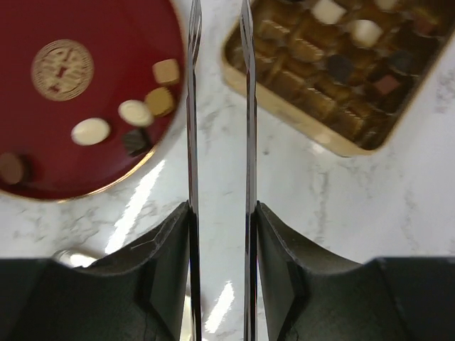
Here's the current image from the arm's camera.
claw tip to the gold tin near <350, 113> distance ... 225 millimeters
